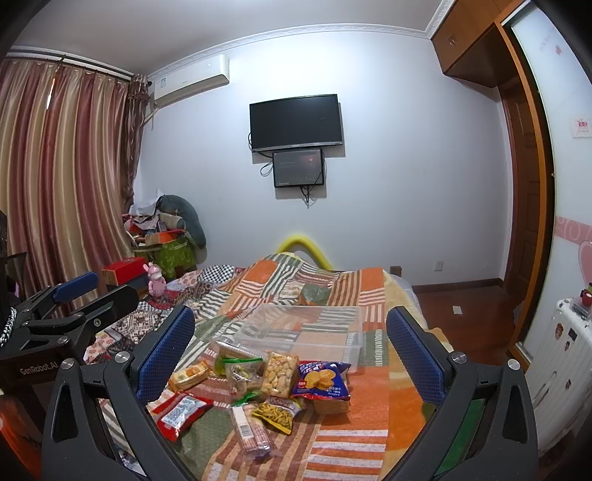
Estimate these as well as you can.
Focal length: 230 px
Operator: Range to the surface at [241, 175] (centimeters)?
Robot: The camera is 186.3 centimeters from the surface at [241, 175].
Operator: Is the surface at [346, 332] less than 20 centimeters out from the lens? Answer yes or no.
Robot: no
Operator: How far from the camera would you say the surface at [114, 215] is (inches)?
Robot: It's roughly 61.9 inches from the lens.
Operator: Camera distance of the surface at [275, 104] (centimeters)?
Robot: Its depth is about 160.0 centimeters.
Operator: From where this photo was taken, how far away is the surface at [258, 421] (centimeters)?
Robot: I'd say 25.6 centimeters.
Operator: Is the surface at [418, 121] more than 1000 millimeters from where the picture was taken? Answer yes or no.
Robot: yes
